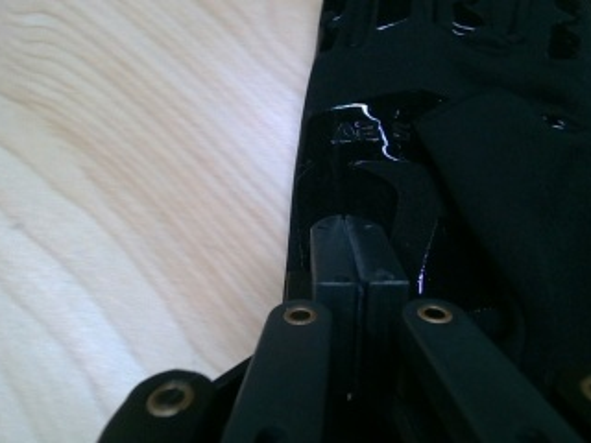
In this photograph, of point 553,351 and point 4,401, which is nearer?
point 553,351

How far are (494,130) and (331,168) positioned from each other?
0.166 ft

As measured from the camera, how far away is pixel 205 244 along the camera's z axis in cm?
12.3

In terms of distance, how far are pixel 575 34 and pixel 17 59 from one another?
205 millimetres

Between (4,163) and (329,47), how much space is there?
119mm

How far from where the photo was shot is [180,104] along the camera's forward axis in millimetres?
144

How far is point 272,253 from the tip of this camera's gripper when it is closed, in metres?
0.021

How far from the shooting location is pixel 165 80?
0.487ft

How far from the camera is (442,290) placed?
95mm

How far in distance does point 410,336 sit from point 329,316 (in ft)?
0.044

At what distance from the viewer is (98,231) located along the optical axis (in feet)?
0.415

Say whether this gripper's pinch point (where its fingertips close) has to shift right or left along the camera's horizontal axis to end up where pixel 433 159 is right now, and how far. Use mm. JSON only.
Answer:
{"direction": "right", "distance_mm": 27}

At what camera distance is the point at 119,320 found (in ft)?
0.379

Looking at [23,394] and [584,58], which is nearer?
[23,394]

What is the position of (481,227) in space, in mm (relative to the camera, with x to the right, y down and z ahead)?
(46, 2, 99)

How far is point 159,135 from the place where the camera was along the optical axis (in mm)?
139

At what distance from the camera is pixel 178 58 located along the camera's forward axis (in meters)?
0.152

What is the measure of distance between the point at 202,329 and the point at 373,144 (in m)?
0.073

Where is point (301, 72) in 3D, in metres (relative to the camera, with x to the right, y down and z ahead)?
(0.002, -0.053, 0.144)

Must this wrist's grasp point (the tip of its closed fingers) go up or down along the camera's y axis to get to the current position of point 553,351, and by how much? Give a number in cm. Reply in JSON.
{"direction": "down", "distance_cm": 2.3}

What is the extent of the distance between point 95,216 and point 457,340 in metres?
0.113

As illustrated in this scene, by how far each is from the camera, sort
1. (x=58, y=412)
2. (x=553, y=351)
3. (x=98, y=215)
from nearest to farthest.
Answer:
1. (x=553, y=351)
2. (x=58, y=412)
3. (x=98, y=215)

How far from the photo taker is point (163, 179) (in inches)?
5.21

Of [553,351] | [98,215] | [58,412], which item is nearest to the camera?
[553,351]

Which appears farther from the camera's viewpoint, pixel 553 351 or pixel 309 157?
pixel 309 157

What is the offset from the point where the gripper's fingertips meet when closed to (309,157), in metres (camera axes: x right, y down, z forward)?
(-0.009, -0.025, 0.007)

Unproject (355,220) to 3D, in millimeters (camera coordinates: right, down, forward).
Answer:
(15, 0, 98)
